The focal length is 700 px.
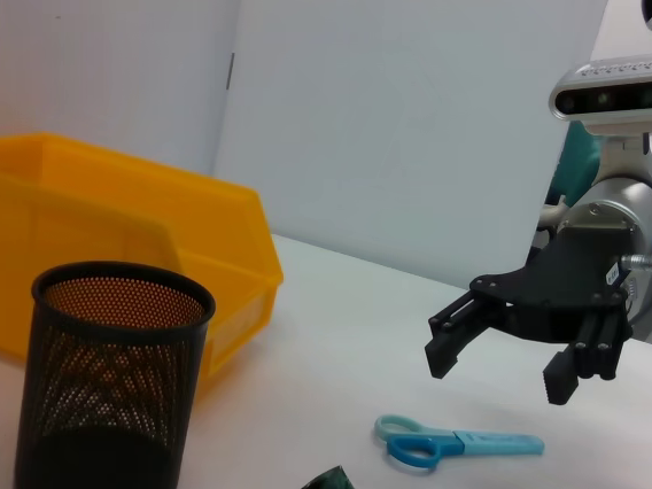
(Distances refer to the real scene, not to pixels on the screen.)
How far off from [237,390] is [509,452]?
0.186 metres

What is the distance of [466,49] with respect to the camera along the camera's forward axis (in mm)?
776

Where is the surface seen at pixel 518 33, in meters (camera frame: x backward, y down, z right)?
(-0.759, -0.228, 0.208)

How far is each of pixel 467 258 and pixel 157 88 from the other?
40.0 cm

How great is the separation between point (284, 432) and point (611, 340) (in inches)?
7.90

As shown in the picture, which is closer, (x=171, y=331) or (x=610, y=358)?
(x=171, y=331)

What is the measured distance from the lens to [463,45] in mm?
776

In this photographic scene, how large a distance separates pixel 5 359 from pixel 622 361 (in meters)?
0.553

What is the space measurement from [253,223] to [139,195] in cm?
9.4

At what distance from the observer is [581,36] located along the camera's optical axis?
74.3cm

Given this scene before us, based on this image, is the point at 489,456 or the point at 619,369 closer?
the point at 489,456

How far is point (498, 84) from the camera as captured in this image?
2.546 feet

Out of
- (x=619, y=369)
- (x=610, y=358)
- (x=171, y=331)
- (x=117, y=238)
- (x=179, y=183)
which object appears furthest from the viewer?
(x=619, y=369)

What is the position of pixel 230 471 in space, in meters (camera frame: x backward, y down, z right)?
(-0.388, 0.125, -0.053)

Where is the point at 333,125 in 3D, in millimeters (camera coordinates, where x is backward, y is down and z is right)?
(-838, -143, 9)

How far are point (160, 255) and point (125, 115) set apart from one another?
12.50 inches

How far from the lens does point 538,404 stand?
0.556m

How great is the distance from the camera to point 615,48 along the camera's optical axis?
221.0 cm

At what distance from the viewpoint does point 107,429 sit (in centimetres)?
31.1

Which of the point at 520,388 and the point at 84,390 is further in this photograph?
the point at 520,388

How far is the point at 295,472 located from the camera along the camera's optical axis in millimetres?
400

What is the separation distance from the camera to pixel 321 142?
0.848 metres

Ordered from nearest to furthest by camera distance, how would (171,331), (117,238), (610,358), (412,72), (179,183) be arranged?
1. (171,331)
2. (610,358)
3. (117,238)
4. (179,183)
5. (412,72)
